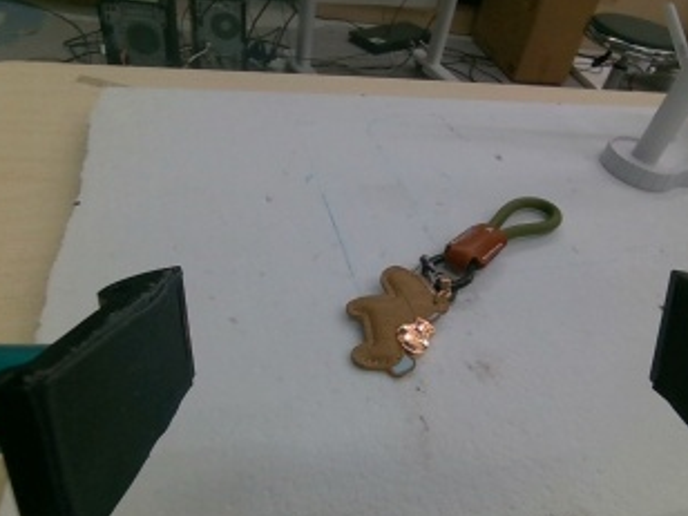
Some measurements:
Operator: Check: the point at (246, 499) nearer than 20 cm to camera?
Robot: yes
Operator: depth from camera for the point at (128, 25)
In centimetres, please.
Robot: That's 131 cm.
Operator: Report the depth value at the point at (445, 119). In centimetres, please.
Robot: Roughly 39 cm.
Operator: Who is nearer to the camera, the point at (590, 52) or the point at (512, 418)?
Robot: The closer one is the point at (512, 418).
